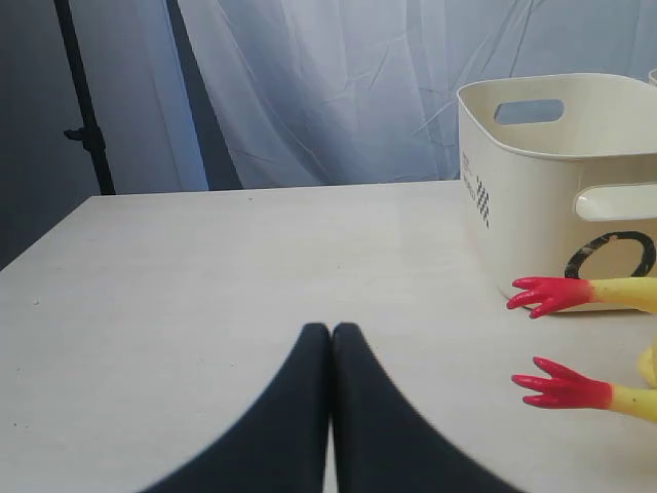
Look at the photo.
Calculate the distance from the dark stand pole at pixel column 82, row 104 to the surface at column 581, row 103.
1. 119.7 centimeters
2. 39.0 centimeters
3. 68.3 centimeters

3. 68.3 centimeters

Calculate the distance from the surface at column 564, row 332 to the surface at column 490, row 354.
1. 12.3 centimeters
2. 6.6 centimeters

2. 6.6 centimeters

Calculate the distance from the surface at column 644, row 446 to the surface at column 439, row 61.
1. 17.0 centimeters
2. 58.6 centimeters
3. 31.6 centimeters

2. 58.6 centimeters

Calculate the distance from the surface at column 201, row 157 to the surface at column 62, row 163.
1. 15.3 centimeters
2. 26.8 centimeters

2. 26.8 centimeters

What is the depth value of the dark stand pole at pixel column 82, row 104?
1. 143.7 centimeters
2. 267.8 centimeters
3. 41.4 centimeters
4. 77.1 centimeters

4. 77.1 centimeters

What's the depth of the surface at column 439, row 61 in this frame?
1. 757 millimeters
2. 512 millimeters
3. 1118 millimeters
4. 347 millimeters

1. 757 millimeters

